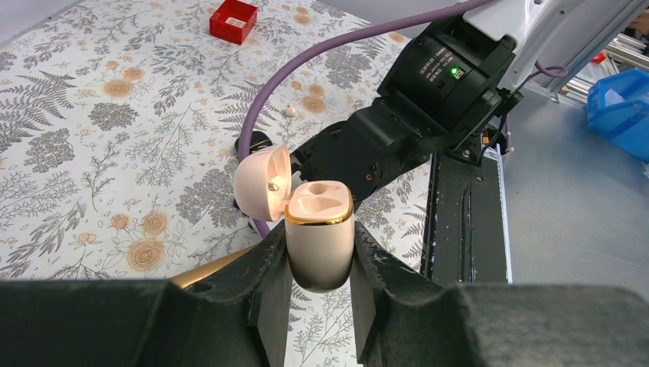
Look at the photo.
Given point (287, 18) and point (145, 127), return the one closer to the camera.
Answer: point (145, 127)
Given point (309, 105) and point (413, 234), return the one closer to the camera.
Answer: point (413, 234)
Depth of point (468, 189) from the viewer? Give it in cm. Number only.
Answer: 57.1
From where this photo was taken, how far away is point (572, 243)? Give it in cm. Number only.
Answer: 56.0
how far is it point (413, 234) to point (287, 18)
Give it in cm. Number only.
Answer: 55.9
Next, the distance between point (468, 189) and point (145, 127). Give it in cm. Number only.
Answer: 53.0
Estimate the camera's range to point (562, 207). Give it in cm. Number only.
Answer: 60.5
